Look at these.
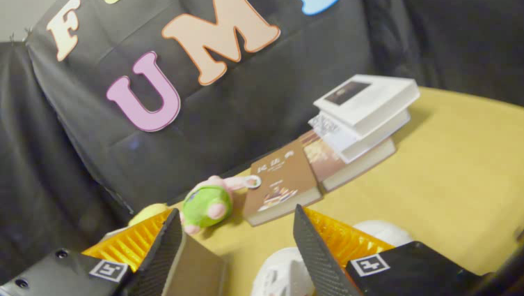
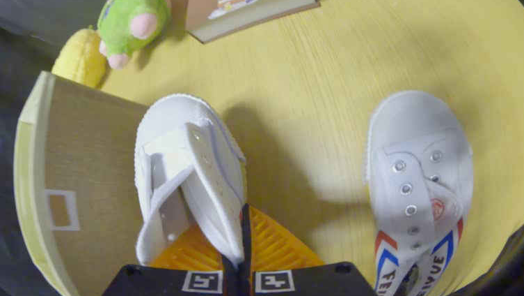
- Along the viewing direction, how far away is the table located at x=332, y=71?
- Approx. 20.5 cm
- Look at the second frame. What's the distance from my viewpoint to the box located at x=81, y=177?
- Approx. 14.9 cm
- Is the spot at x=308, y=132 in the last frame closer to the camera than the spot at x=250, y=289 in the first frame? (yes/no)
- Yes
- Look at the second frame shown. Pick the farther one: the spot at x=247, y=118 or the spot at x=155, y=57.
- The spot at x=155, y=57
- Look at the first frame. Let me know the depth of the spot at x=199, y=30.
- Approx. 70.9 cm
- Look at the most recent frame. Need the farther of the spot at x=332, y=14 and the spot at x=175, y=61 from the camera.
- The spot at x=175, y=61
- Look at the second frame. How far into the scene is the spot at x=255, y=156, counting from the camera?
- Approx. 22.9 cm
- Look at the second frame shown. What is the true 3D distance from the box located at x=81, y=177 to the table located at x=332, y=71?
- Approx. 25.8 cm
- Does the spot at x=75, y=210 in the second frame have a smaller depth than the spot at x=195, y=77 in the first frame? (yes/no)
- Yes
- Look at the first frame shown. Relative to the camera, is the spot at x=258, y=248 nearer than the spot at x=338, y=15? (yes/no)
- Yes
